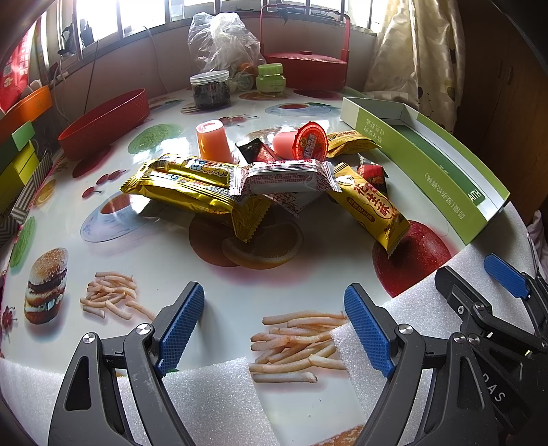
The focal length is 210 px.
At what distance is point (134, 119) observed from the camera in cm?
28.1

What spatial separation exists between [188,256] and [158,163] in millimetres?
103

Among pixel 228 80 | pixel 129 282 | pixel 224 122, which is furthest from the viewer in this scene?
pixel 228 80

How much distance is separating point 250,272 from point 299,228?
1.89 inches

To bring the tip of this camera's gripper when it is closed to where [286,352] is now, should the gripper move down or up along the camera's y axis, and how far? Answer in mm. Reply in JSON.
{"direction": "down", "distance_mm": 31}

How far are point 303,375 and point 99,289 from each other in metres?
0.153

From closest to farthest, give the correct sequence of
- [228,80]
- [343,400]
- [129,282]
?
[343,400]
[129,282]
[228,80]

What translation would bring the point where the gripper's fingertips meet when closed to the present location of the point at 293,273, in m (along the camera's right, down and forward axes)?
(0.014, -0.008, -0.002)

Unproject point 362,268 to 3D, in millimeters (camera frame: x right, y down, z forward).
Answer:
(60, 26, 130)

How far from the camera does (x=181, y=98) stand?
1.235 feet

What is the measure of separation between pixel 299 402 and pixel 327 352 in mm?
32

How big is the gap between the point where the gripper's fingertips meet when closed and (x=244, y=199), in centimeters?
5.9

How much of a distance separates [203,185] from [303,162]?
0.073m

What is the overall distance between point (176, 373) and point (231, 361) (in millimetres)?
32

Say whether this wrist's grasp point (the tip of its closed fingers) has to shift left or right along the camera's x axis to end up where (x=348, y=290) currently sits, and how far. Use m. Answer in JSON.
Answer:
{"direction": "right", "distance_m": 0.042}

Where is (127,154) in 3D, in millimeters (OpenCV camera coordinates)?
(-201, -104, 227)

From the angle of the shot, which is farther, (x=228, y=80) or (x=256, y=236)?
(x=228, y=80)

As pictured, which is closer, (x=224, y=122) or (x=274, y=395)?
(x=274, y=395)

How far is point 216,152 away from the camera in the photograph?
0.179 metres

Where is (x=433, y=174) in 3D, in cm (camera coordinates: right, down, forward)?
(15.8, -5.4, 15.6)

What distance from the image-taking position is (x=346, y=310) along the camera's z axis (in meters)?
0.109

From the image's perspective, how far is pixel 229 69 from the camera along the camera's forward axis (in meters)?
0.339

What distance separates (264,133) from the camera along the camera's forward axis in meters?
0.238

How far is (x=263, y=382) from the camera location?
88 millimetres

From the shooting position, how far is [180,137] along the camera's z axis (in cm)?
24.1

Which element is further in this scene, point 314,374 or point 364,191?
point 364,191

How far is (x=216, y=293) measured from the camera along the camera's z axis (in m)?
0.120
